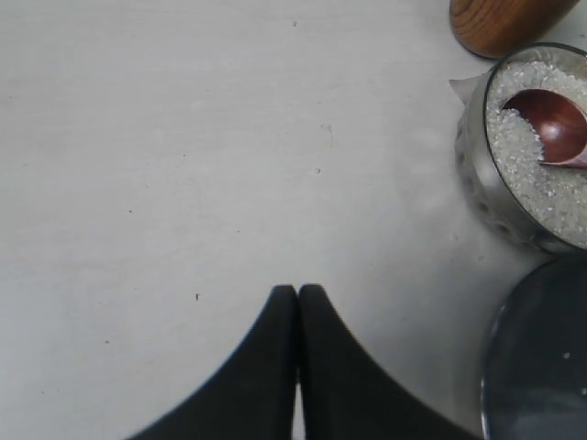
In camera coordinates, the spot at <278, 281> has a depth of 271 millimetres.
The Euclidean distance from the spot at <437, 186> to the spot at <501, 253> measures 64 millimetres.
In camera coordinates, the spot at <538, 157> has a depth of 284 millimetres.
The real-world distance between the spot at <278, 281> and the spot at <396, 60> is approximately 198 millimetres.
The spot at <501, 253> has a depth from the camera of 319 millimetres.
